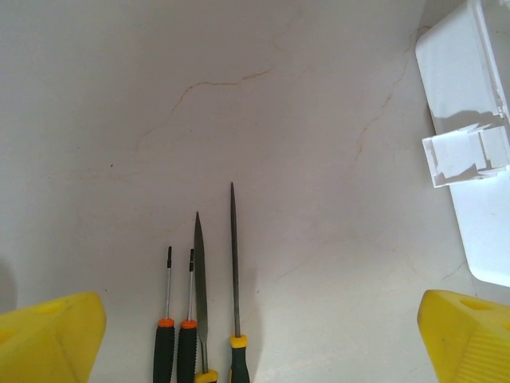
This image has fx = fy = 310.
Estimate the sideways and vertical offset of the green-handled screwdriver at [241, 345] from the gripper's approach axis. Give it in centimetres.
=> Left 1.2 cm, then down 12.6 cm.
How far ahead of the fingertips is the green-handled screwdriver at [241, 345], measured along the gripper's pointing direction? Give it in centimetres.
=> About 8.6 cm.
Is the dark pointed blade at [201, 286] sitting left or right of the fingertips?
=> Left.
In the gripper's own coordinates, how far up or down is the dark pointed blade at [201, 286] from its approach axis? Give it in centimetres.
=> Down 9.1 cm.
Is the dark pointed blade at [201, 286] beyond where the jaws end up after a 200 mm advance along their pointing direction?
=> No.
